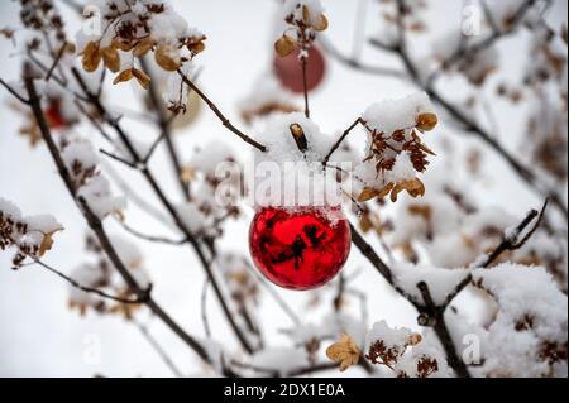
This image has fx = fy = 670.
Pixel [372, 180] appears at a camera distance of 407 millimeters.
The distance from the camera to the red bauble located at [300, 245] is 395 millimeters.
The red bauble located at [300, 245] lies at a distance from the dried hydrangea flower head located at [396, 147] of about 82 millimeters.
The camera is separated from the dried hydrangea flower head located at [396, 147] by 398 millimeters.
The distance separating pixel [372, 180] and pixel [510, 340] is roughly 152 millimeters.
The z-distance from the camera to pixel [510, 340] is 450 millimeters.
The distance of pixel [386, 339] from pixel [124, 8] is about 265 millimeters.
